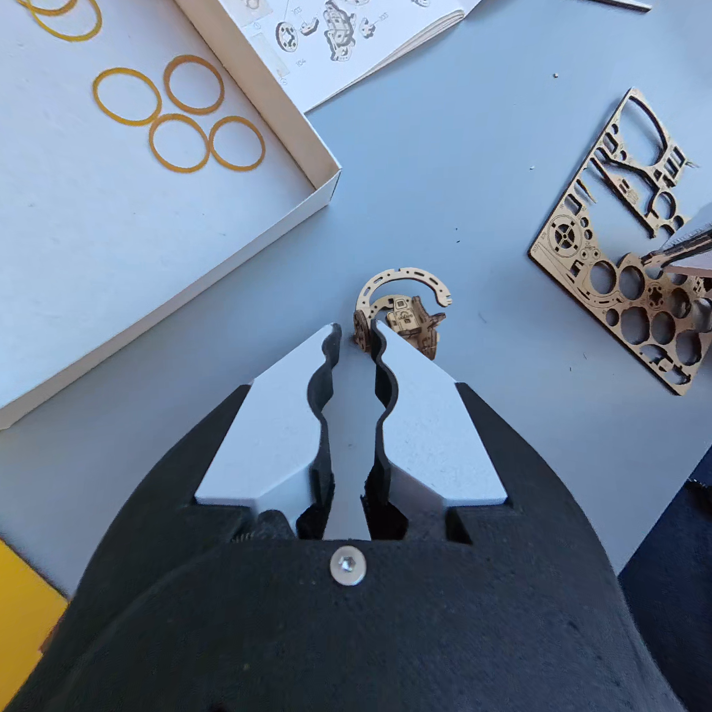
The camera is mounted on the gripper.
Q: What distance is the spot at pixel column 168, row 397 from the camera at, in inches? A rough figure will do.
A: 6
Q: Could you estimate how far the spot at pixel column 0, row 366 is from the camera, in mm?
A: 133
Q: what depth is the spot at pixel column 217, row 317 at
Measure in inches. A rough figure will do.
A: 6
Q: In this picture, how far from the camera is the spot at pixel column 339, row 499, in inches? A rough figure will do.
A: 7
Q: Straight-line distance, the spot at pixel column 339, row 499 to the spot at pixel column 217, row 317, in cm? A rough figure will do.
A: 12
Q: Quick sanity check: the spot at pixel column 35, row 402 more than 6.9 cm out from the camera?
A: Yes.
